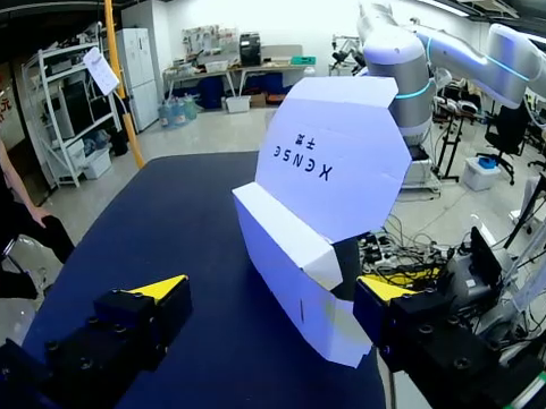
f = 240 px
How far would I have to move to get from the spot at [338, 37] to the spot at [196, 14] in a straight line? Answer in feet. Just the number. 9.6
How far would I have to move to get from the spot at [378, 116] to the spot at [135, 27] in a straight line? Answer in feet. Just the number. 17.4
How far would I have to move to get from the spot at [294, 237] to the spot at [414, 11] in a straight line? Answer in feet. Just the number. 17.2
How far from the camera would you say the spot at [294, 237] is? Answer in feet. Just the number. 0.8
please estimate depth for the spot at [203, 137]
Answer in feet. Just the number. 10.2
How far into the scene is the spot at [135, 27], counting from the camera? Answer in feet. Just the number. 10.4
